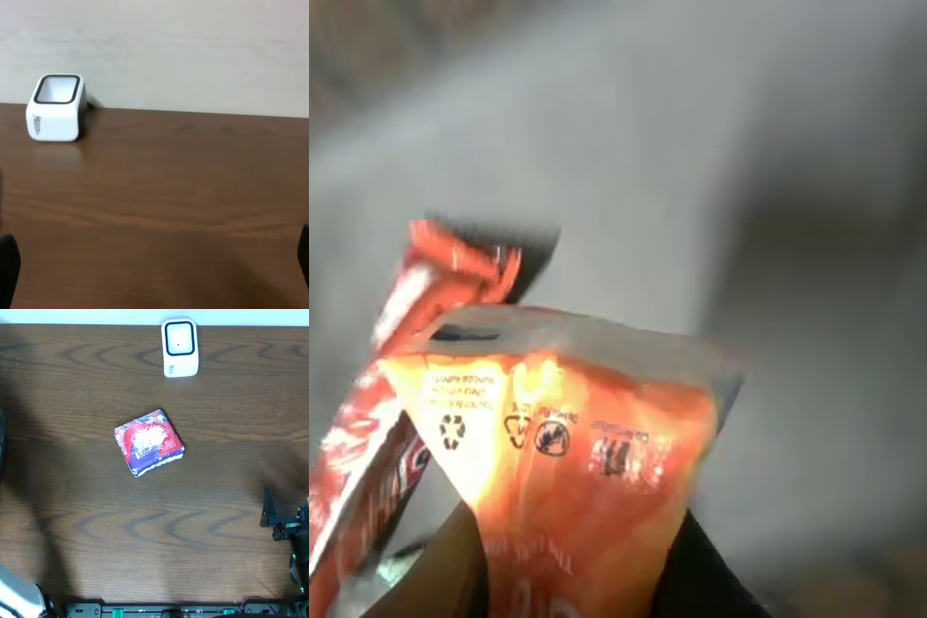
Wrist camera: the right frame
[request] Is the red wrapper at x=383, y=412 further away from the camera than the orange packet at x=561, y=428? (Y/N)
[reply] Y
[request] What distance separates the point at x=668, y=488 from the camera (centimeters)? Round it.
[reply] 7 centimeters
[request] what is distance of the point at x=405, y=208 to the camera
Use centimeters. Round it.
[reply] 22 centimeters
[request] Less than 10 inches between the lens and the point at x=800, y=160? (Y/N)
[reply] Y
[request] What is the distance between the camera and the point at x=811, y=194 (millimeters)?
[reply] 210 millimeters
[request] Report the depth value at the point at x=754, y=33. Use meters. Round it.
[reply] 0.21 meters
